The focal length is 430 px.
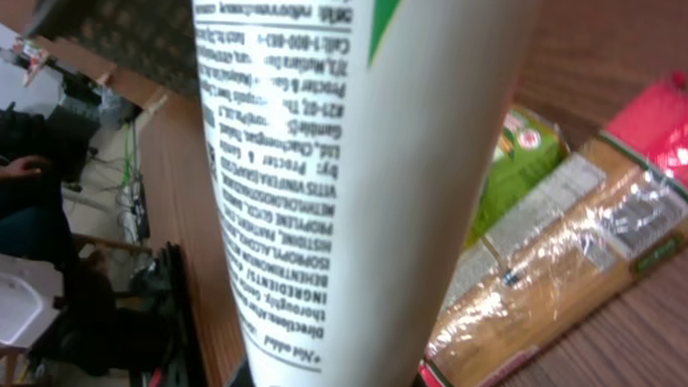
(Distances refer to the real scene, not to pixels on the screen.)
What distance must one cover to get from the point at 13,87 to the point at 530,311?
3.984 meters

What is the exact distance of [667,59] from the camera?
31.0 centimetres

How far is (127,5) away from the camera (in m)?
0.480

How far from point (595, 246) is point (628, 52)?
16.7 centimetres

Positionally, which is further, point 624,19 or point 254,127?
point 624,19

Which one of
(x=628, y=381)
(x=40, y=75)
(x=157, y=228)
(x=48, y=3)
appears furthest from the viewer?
(x=40, y=75)

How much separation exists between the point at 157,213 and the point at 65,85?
3385 mm

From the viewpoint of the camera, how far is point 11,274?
14.21 inches

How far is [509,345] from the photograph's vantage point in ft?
0.905

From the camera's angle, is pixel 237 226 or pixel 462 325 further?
pixel 462 325

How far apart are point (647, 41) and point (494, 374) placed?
0.265m

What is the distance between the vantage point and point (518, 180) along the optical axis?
0.307 metres

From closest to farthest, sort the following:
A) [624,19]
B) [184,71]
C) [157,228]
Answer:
1. [624,19]
2. [184,71]
3. [157,228]

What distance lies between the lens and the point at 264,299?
0.201 feet

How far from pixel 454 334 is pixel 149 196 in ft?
1.991

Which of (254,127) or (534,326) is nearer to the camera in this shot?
(254,127)

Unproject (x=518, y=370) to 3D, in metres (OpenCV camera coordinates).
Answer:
(0.114, 0.116, 0.292)

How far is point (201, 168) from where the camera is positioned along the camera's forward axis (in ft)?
2.153

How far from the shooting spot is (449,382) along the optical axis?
2.54 inches

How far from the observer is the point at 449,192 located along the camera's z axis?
5.6 cm

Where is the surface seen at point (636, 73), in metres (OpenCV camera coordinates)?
(0.214, -0.088, 0.319)

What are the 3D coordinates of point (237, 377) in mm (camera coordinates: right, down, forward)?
(-19, 32, 77)

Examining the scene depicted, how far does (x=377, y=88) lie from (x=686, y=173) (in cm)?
27.3
